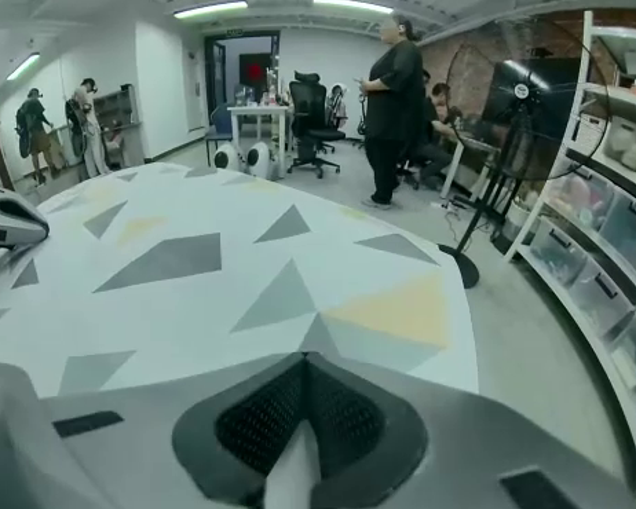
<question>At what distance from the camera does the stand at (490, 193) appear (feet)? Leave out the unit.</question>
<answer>3.1</answer>
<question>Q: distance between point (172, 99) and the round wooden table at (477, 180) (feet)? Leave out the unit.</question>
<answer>no round wooden table in view</answer>
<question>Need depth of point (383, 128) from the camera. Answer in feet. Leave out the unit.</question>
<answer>4.3</answer>
